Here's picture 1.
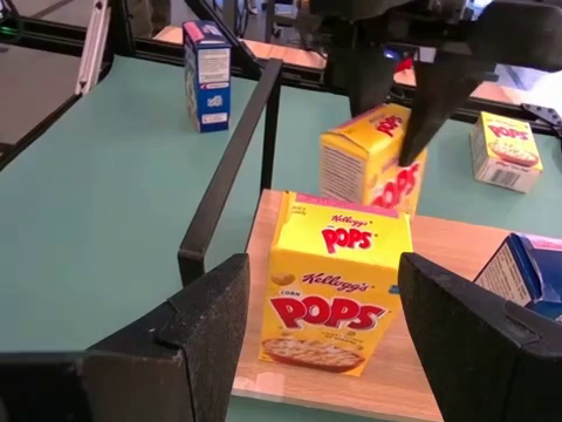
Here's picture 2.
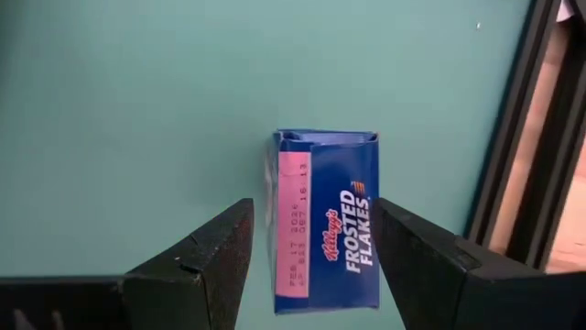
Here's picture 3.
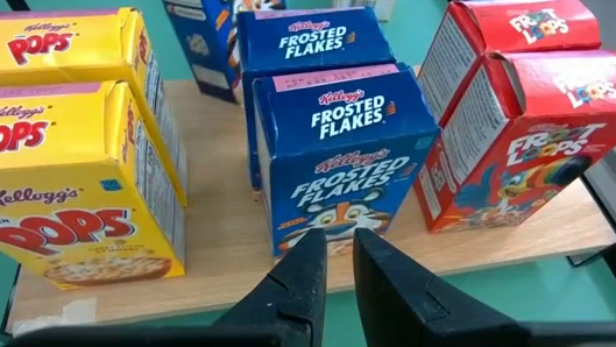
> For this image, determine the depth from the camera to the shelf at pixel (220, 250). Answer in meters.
0.243 meters
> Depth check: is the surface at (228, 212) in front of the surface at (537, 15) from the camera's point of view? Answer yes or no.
No
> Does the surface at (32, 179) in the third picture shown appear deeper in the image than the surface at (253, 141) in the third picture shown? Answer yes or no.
No
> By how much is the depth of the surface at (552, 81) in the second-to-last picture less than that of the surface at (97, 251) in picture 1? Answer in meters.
0.124 meters
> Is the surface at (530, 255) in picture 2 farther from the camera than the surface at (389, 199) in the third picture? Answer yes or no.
Yes
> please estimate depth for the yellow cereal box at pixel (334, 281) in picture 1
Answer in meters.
0.191 meters
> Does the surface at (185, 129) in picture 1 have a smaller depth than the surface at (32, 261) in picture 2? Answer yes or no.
No
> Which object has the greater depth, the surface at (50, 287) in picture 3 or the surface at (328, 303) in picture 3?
The surface at (328, 303) in picture 3
